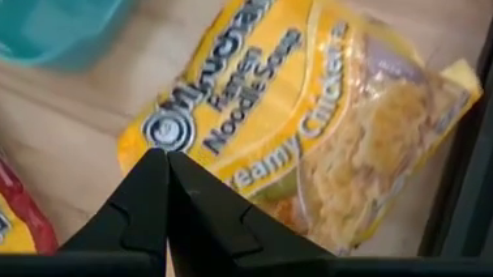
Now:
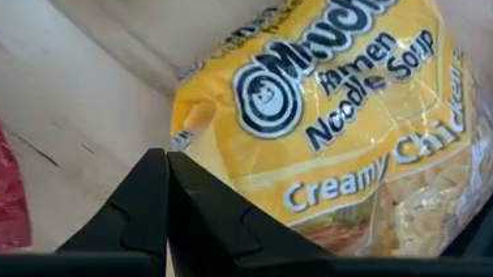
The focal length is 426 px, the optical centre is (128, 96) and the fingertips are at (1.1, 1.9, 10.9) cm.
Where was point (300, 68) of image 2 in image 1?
[191, 100]
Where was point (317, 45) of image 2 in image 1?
[206, 77]
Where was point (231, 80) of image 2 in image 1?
[140, 128]
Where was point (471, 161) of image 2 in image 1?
[358, 118]
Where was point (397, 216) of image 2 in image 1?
[315, 182]
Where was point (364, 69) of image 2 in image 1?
[241, 82]
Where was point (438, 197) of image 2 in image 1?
[342, 157]
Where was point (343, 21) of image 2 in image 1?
[222, 51]
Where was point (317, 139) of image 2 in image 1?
[214, 146]
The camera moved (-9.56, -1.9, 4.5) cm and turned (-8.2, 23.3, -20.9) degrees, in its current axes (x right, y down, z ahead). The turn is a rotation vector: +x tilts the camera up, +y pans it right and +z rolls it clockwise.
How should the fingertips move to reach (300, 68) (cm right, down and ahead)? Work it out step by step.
Match in image 1: (191, 100)
Lens distortion: small
Without the rotation = (191, 100) rotated by (8.2, -23.3, 20.9) degrees = (24, 29)
Parallax in x = 24 - 300 = -276 px
Pixels from centre = 24 - 128 = -104 px
Depth = (focal length × move right - pixels from centre × move ahead) / parallax = (426 × (-9.56) - (-104) × 4.5) / (-276) = (-4072.56 - (-468)) / (-276) = -3604.56 / (-276) = 13.1 cm
Right of the camera = (x - centre x) × depth / focal length = (300 - 128) × 13.1 / 426 = 5.3 cm
Down from the camera = (y - centre y) × depth / focal length = (68 - 96) × 13.1 / 426 = -0.9 cm
Offset = (right, down, depth) - fingertips = (5.3, -0.9, 13.1) - (1.1, 1.9, 10.9) = (4.2, -2.8, 2.2) cm
Between the fingers? no
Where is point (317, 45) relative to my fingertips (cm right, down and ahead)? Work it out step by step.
Match in image 1: (206, 77)
Lens distortion: small
Without the rotation = (206, 77) rotated by (8.2, -23.3, 20.9) degrees = (47, 13)
Parallax in x = 47 - 317 = -270 px
Pixels from centre = 47 - 128 = -81 px
Depth = (focal length × move right - pixels from centre × move ahead) / parallax = (426 × (-9.56) - (-81) × 4.5) / (-270) = (-4072.56 - (-364.5)) / (-270) = -3708.06 / (-270) = 13.7 cm
Right of the camera = (x - centre x) × depth / focal length = (317 - 128) × 13.7 / 426 = 6.1 cm
Down from the camera = (y - centre y) × depth / focal length = (45 - 96) × 13.7 / 426 = -1.6 cm
Offset = (right, down, depth) - fingertips = (6.1, -1.6, 13.7) - (1.1, 1.9, 10.9) = (5.0, -3.5, 2.8) cm
Between the fingers? no
